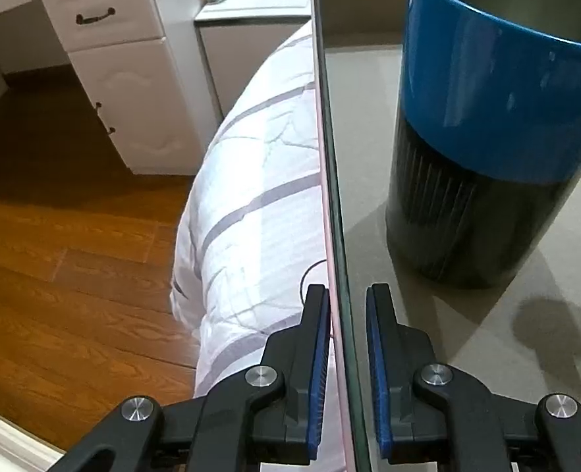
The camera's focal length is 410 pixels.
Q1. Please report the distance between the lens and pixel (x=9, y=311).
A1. 96.0cm.

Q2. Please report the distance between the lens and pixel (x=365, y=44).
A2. 24.5cm.

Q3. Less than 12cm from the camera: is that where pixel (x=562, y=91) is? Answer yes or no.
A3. Yes.

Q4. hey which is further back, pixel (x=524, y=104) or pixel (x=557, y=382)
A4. Pixel (x=557, y=382).

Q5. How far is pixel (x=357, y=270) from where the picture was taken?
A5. 15.9cm.

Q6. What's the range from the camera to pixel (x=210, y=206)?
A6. 19.9cm.

